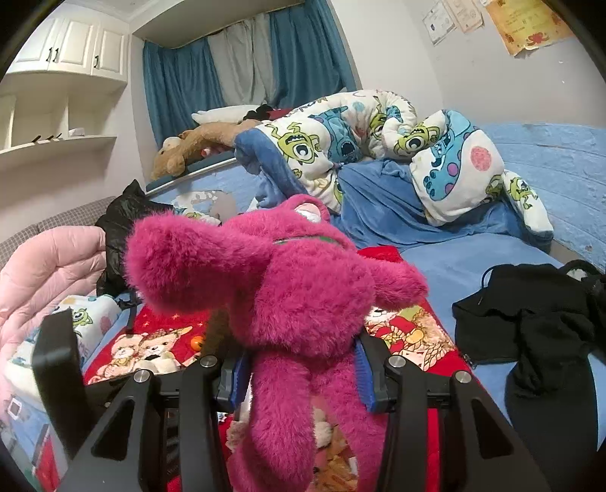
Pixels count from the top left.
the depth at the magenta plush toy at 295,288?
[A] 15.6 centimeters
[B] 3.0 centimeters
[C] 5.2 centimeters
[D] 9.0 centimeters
D
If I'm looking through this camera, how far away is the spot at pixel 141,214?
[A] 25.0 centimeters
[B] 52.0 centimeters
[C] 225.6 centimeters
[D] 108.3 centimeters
D
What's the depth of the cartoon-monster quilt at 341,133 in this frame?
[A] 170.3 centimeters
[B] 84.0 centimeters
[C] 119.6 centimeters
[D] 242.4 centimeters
B
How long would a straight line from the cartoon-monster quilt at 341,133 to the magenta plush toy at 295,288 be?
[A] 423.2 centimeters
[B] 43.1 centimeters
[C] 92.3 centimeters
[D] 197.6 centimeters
C
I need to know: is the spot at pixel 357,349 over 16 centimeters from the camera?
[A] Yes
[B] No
B
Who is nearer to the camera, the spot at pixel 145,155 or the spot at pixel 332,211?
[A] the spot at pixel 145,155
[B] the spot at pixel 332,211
B
